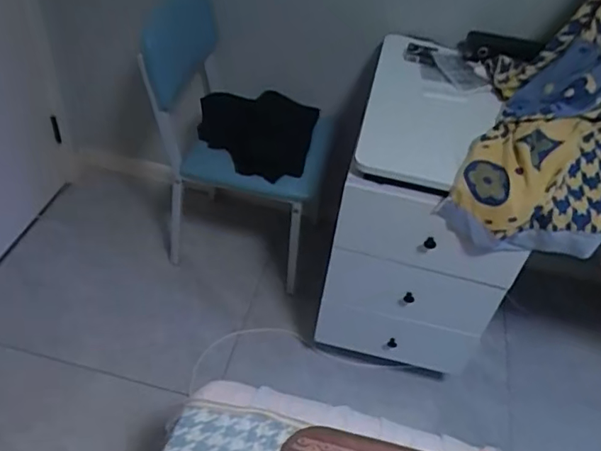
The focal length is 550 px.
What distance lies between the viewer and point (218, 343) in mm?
1651

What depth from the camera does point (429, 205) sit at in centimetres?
111.2

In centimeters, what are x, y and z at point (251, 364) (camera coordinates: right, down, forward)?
(-14.1, 40.2, 160.8)

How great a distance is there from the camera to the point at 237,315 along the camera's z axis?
5.576 feet

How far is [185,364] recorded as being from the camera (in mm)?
1614

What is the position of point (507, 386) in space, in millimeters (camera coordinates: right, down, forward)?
(626, 487, 1671)

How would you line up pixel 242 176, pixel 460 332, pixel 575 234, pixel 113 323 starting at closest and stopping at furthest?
pixel 575 234
pixel 460 332
pixel 242 176
pixel 113 323

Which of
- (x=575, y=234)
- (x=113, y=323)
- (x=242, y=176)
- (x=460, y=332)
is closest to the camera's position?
(x=575, y=234)

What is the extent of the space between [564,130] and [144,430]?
1228 mm

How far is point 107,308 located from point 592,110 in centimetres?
142.3

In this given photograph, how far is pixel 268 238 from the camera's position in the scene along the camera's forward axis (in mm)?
1811

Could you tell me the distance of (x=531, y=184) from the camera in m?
1.076

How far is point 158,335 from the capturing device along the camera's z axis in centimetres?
167.5

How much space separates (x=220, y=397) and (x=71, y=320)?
0.864 m

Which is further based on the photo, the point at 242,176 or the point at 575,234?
the point at 242,176

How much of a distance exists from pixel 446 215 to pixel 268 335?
745mm

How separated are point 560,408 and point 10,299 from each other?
1.674m

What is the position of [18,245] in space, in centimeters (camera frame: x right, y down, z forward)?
(-92.3, 6.4, 181.0)

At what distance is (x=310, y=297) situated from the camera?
5.405ft

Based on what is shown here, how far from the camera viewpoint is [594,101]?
3.893 feet

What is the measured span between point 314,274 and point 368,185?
626 mm

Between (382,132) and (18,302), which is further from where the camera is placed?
(18,302)

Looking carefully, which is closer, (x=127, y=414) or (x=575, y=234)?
(x=575, y=234)
